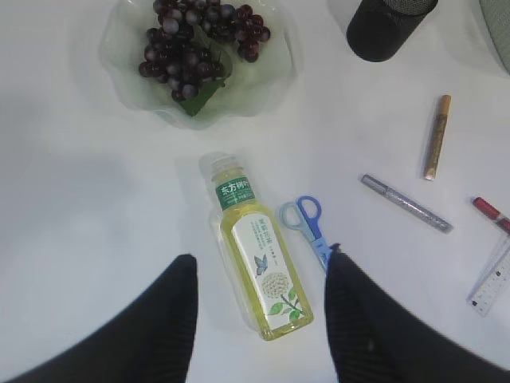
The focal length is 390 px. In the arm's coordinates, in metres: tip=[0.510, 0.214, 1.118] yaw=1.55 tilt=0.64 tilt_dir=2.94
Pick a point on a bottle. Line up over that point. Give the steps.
Bottle: at (259, 259)
Spot straight below the gripper: (216, 283)
Error right in the picture ≈ 0.042 m
Error up in the picture ≈ 0.024 m
Picture right, in the arm's axes = (cos(yaw), sin(yaw)) = (cos(1.55), sin(1.55)) = (0.021, 1.000)
Picture up, in the arm's axes = (-sin(yaw), cos(yaw)) = (-1.000, 0.021)
Move = error right × picture right + error up × picture up = 0.042 × (0.021, 1.000) + 0.024 × (-1.000, 0.021) = (-0.023, 0.043) m
Target = tip + move = (0.510, 0.214) + (-0.023, 0.043) = (0.487, 0.257) m
Distance to move = √((-0.023)² + 0.043²) = 0.049 m
Lined up before the move (within 0.02 m)? 0.049 ≥ 0.02, so no
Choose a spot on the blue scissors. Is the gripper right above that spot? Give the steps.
Blue scissors: at (307, 223)
Spot straight below the gripper: (216, 283)
Error right in the picture ≈ 0.109 m
Error up in the picture ≈ 0.072 m
Picture right, in the arm's axes = (cos(yaw), sin(yaw)) = (cos(1.55), sin(1.55)) = (0.021, 1.000)
Picture up, in the arm's axes = (-sin(yaw), cos(yaw)) = (-1.000, 0.021)
Move = error right × picture right + error up × picture up = 0.109 × (0.021, 1.000) + 0.072 × (-1.000, 0.021) = (-0.070, 0.111) m
Target = tip + move = (0.510, 0.214) + (-0.070, 0.111) = (0.440, 0.325) m
Distance to move = √((-0.070)² + 0.111²) = 0.131 m
Lined up (within 0.02 m)? 0.131 ≥ 0.02, so no
